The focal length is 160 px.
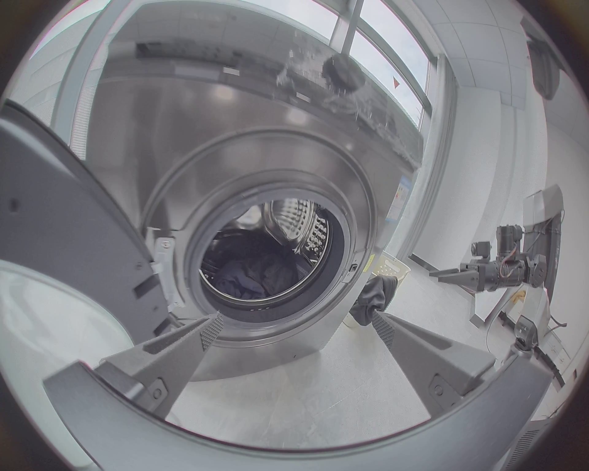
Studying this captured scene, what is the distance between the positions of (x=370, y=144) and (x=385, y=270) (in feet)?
3.01

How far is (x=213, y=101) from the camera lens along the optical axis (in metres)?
0.13

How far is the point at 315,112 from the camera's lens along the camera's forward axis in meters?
0.17

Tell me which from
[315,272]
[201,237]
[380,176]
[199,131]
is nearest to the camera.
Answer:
[199,131]

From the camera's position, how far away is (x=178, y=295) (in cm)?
21.7

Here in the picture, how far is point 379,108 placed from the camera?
0.20 meters

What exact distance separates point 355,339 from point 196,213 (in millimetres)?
863

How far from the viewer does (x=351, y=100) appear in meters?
0.18

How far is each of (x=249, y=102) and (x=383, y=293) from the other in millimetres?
723

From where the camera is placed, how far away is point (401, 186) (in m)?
0.32

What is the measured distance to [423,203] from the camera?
4.888ft

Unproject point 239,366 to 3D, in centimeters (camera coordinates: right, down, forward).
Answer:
(-16.6, 40.1, 38.7)

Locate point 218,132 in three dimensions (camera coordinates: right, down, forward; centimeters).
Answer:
(-8.2, -11.1, 14.6)

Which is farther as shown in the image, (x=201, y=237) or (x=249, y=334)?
(x=249, y=334)

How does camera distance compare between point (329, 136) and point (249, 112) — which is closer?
point (249, 112)

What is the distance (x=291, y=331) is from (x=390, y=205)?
412mm

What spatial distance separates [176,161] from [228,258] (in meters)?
0.40

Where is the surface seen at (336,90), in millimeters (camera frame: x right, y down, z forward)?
(56, -189, 163)

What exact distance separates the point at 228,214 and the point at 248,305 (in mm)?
265

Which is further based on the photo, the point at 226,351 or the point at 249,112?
the point at 226,351

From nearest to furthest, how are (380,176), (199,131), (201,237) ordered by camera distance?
(199,131) < (201,237) < (380,176)

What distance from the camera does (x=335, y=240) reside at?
353mm

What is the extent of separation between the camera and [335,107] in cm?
17.8
